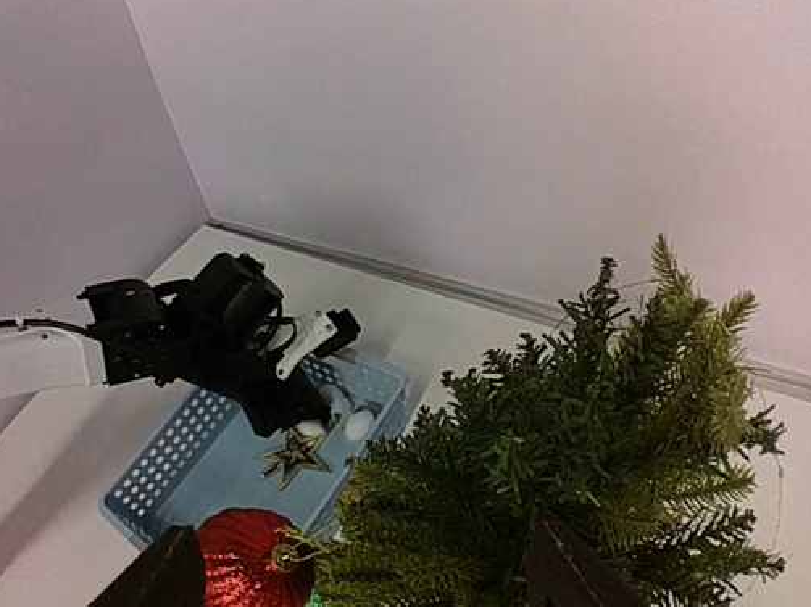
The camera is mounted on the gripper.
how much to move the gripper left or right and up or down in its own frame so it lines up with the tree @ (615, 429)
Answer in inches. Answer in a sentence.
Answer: In the end effector's frame, pointing the fingers straight at the tree @ (615, 429) calls for a shift of 3.2 inches to the right and 1.2 inches down.
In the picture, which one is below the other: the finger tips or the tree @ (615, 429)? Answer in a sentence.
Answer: The finger tips appear below the tree @ (615, 429) in the picture.
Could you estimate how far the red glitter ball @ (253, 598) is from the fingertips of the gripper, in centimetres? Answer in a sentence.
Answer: The red glitter ball @ (253, 598) sits 13.2 centimetres from the gripper's fingertips.
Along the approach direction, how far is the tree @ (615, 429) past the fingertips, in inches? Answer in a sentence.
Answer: The fingertips would draw even with the tree @ (615, 429) after a forward move of 2.5 inches.
